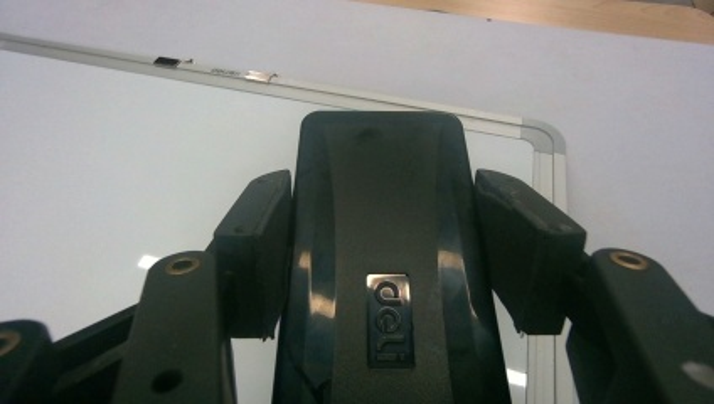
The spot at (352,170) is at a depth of 94 millimeters.
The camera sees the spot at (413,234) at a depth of 84 millimeters.
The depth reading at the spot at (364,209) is 88 millimeters.
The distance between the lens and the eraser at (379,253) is 82 millimeters.
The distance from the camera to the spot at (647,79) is 265 millimeters.
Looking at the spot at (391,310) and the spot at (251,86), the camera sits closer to the spot at (391,310).
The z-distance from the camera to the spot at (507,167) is 210 millimeters.
